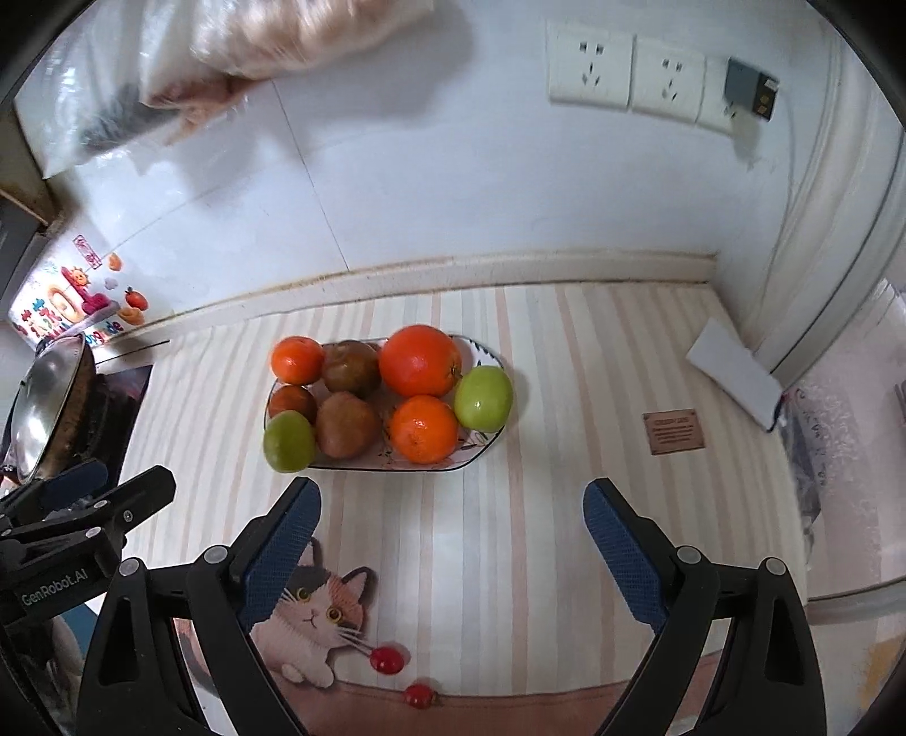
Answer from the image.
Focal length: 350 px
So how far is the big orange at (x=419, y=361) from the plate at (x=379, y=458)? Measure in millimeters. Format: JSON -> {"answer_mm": 106}
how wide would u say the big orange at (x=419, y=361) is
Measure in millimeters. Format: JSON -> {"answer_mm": 80}
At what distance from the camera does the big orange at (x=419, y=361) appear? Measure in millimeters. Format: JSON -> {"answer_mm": 322}
